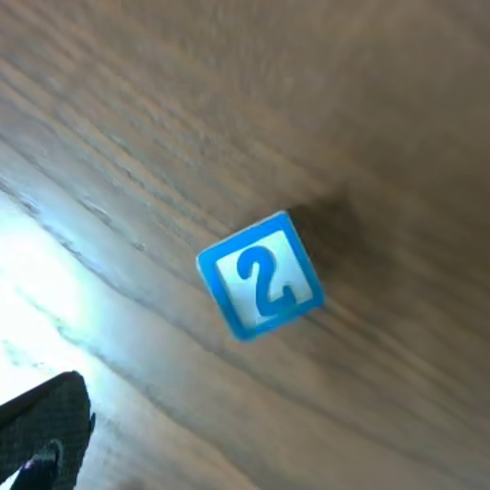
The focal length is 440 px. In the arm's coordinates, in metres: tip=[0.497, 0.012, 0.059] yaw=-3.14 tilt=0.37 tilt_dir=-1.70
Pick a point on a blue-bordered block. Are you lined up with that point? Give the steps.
Blue-bordered block: at (255, 267)
Where the gripper would land: (286, 326)
Gap right in the picture: about -0.010 m
Gap up in the picture: about 0.025 m
Picture right, in the arm's axes = (cos(yaw), sin(yaw)) = (cos(-3.14), sin(-3.14)) = (-1.000, -0.002)
Picture up, in the arm's axes = (-sin(yaw), cos(yaw)) = (0.002, -1.000)
Move = gap right * picture right + gap up * picture up = -0.010 * (-1.000, -0.002) + 0.025 * (0.002, -1.000) = (0.010, -0.025) m
Target = tip + move = (0.497, 0.012) + (0.010, -0.025) = (0.507, -0.013) m
Distance to move = sqrt(0.010^2 + (-0.025)^2) = 0.027 m
Lined up (within 0.02 m)? 0.027 >= 0.02, so no
